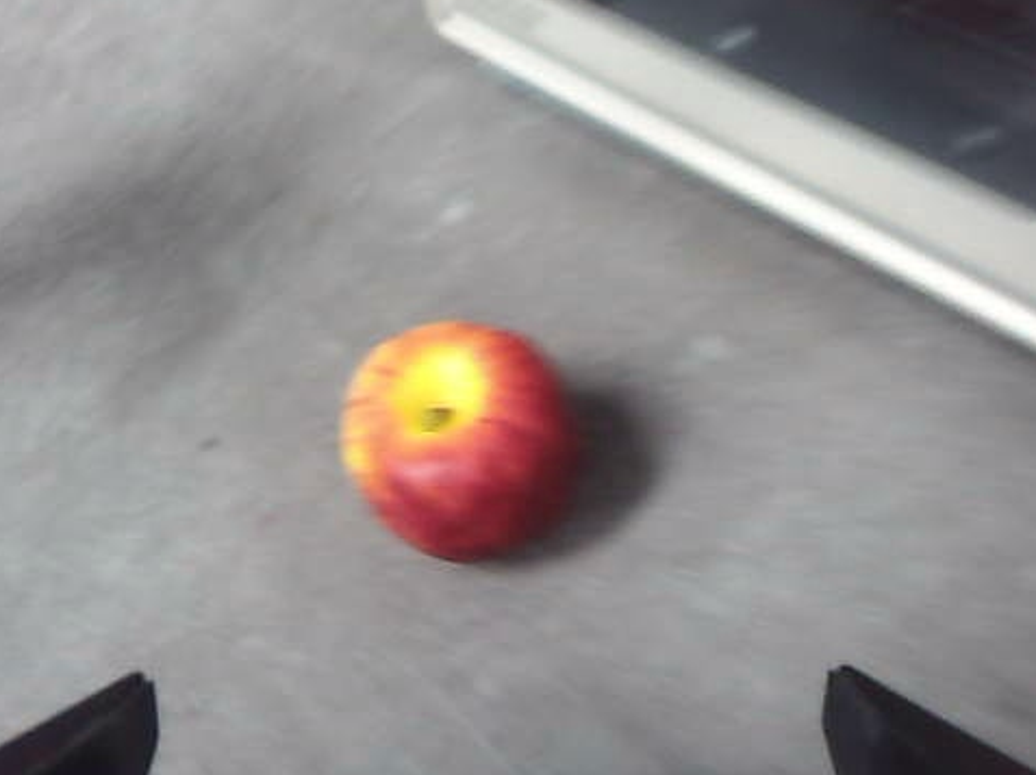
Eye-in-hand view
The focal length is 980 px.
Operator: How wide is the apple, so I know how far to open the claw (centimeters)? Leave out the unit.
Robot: 6.8
